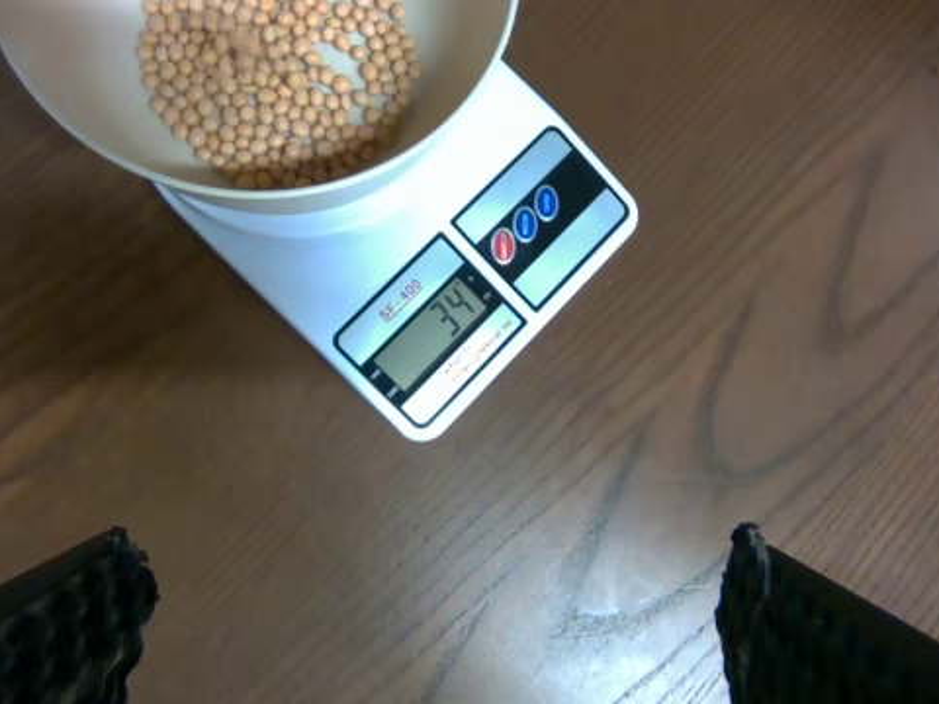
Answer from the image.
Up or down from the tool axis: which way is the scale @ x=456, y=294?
down
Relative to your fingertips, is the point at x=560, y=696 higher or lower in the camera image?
lower
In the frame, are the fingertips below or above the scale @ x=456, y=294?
below
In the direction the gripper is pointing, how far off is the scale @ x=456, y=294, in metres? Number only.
0.189
